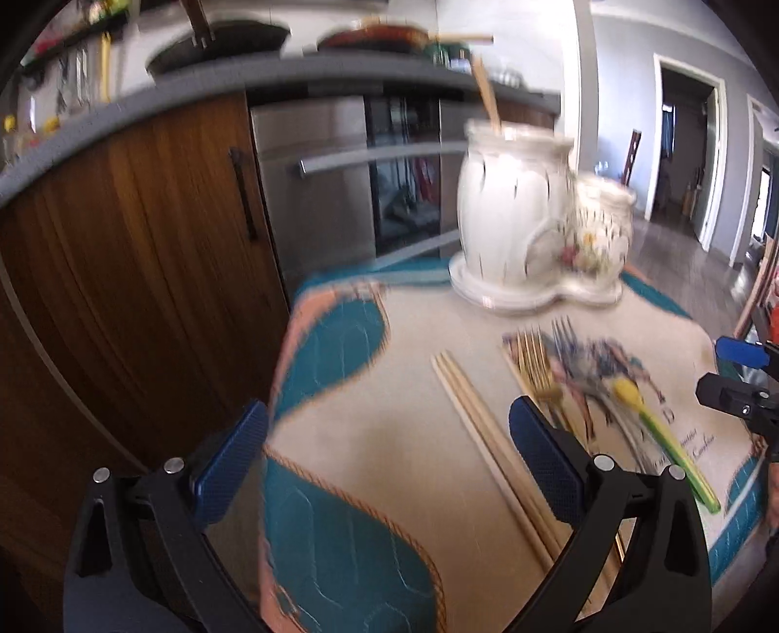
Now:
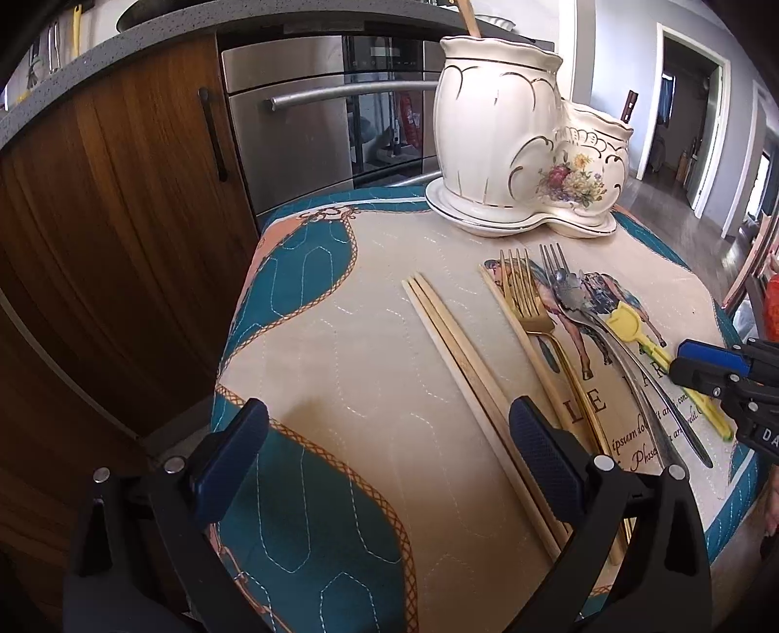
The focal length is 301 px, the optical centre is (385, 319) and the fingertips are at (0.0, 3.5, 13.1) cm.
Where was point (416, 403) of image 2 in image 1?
[445, 467]
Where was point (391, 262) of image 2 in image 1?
[420, 340]
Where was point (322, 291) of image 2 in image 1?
[361, 369]
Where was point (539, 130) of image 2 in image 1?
[553, 215]
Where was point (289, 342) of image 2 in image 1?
[335, 414]
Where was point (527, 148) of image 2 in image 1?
[542, 236]
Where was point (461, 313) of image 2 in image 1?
[483, 387]
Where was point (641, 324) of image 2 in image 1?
[642, 384]
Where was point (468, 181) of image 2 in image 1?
[488, 266]
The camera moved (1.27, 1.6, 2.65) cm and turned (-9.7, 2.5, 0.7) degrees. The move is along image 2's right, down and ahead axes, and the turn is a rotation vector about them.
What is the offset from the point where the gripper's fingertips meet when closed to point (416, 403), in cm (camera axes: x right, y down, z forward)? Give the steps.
Same point in image 1: (445, 467)
Lens distortion: too large to triangulate
Estimated depth ≈ 13.2 cm
Right of the camera = (x - centre x) * depth / focal length = (416 - 385) * 13.2 / 301 = 1.4 cm
Down from the camera = (y - centre y) * depth / focal length = (403 - 319) * 13.2 / 301 = 3.7 cm
Offset = (right, down, depth) - fingertips = (1.4, 3.7, 13.2) - (0.0, 3.5, 13.1) = (1.4, 0.2, 0.1) cm
Would the fingertips close on that exact spot? yes
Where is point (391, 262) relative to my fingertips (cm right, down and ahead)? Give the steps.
Same point in image 1: (420, 340)
Lens distortion: small
Corrected for the turn = (420, 340) rotated by (9.7, -2.5, -0.7) degrees = (407, 289)
Shift in y = 289 - 262 = 27 px
Pixels from centre = 289 - 319 = -30 px
Depth = (focal length * move down - pixels from centre * move ahead) / shift = (301 * 1.6 - (-30) * 2.65) / 27 = (481.6 - (-79.5)) / 27 = 561.1 / 27 = 20.8 cm
Right of the camera = (x - centre x) * depth / focal length = (391 - 385) * 20.8 / 301 = 0.4 cm
Down from the camera = (y - centre y) * depth / focal length = (262 - 319) * 20.8 / 301 = -3.9 cm
Offset = (right, down, depth) - fingertips = (0.4, -3.9, 20.8) - (0.0, 3.5, 13.1) = (0.4, -7.4, 7.7) cm
Would the fingertips close on that exact spot? no
